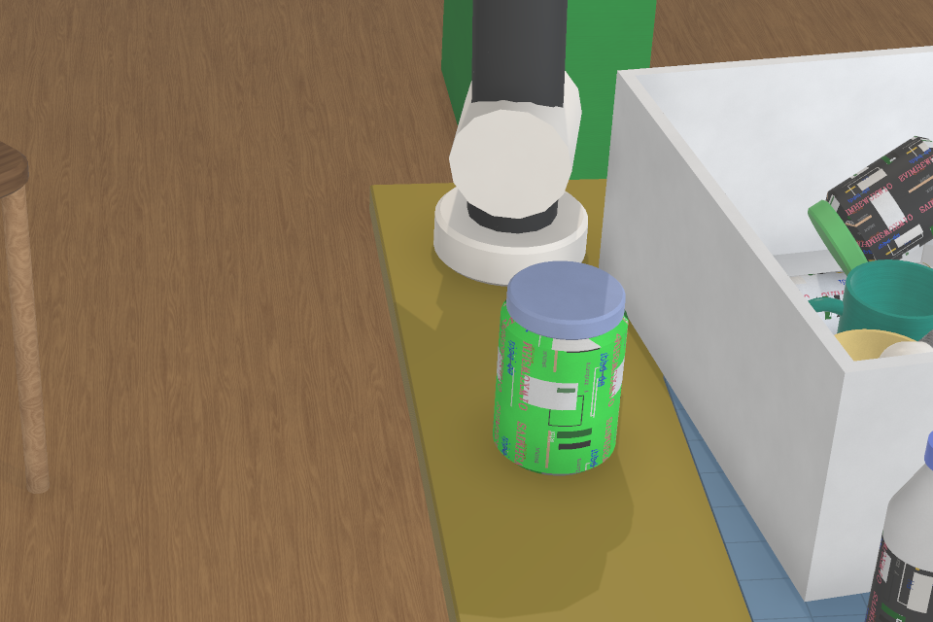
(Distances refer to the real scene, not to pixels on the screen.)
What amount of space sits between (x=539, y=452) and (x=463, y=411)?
3.61 inches

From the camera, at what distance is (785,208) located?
1.563 m

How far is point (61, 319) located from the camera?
284.7cm

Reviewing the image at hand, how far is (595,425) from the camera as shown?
131.7cm

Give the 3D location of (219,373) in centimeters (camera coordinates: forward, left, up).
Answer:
(275.0, 33.8, -8.6)

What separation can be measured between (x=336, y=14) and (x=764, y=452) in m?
2.616

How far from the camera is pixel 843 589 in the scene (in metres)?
1.239

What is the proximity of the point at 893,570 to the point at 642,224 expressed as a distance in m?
0.399

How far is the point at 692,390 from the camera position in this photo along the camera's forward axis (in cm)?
138.7

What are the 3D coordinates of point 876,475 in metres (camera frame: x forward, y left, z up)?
(1.195, -0.243, -0.098)

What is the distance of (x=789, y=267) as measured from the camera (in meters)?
1.569

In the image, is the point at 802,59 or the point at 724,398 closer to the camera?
the point at 724,398

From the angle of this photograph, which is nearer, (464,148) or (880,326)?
(880,326)

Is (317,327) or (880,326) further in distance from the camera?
(317,327)

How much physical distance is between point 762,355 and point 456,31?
218.2 centimetres

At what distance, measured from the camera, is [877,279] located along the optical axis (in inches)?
54.68

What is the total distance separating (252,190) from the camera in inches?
125.49
